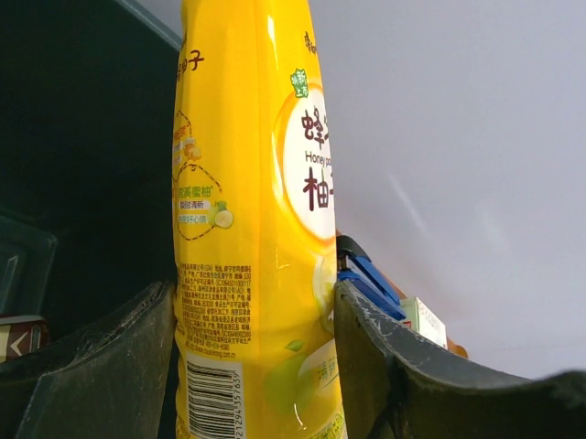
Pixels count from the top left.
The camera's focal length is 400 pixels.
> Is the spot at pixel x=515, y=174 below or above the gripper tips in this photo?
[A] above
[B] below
A
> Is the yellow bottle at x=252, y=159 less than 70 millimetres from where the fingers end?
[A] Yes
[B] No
A
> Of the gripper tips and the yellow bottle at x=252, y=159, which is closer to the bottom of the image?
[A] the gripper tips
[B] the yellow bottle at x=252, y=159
A
